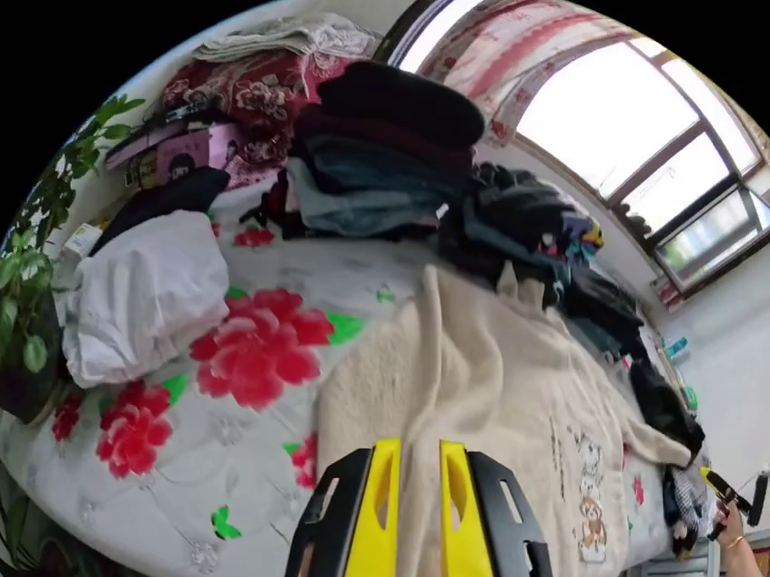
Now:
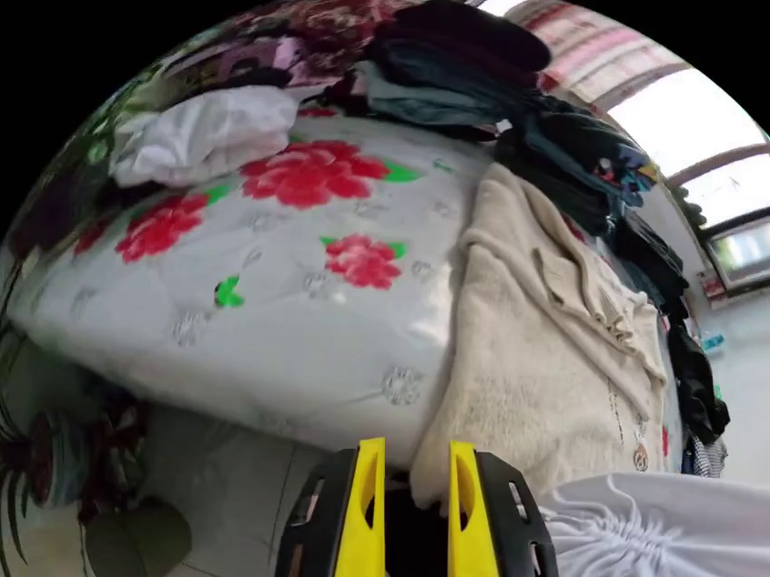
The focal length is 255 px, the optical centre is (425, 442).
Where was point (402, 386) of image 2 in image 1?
hidden
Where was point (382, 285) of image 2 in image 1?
hidden
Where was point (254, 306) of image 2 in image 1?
[250, 536]
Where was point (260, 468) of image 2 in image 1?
hidden
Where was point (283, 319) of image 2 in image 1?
[278, 546]
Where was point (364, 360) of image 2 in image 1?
hidden
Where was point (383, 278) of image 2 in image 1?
hidden
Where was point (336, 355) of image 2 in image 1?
hidden
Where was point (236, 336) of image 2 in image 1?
[245, 564]
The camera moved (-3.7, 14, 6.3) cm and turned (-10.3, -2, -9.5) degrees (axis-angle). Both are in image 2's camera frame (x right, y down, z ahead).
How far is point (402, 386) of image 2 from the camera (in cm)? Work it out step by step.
In image 1: hidden, so can't triangulate
Estimated depth ~ 21.6 cm
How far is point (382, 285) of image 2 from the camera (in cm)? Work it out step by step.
In image 1: hidden, so can't triangulate
Estimated depth ~ 21.9 cm
